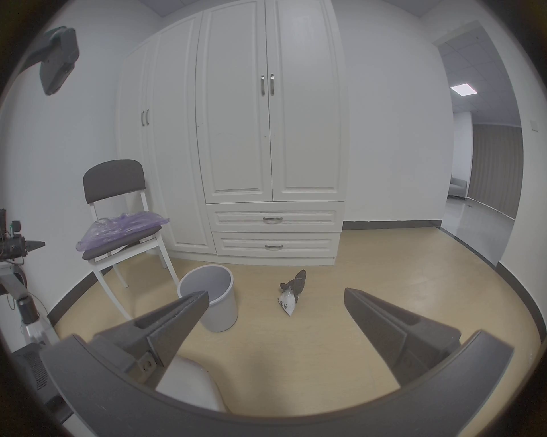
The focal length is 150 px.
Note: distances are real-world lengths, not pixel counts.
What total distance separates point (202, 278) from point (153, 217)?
0.372 metres

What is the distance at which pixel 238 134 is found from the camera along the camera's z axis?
0.674 meters

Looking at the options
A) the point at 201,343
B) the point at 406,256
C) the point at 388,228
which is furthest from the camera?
the point at 388,228

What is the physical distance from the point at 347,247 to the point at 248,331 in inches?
37.49

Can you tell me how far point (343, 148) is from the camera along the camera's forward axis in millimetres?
652

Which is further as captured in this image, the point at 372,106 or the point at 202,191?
the point at 372,106

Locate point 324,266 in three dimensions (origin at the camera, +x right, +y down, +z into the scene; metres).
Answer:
(0.348, 0.319, 0.931)

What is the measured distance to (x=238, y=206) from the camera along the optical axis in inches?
32.26

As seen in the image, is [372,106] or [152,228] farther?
[372,106]

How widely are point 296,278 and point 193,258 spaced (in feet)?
2.671

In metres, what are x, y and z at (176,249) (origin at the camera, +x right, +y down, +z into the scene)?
(-0.746, 0.235, 1.007)

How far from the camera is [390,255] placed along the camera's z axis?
946 millimetres

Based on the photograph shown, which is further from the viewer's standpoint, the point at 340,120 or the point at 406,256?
the point at 406,256

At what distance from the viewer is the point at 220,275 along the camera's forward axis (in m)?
0.627

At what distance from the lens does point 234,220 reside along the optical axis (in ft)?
2.806

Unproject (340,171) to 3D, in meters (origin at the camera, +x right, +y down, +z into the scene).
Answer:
(0.349, -0.243, 0.698)

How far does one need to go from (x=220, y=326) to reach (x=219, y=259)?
0.534m

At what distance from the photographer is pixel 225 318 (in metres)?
0.513

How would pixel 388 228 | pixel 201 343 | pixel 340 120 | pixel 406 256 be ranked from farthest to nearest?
pixel 388 228 > pixel 406 256 > pixel 340 120 > pixel 201 343

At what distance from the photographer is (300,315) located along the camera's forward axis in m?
0.614

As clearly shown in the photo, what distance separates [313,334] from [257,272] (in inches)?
20.03

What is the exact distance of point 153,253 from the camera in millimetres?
1095

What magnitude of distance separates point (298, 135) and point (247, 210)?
476mm
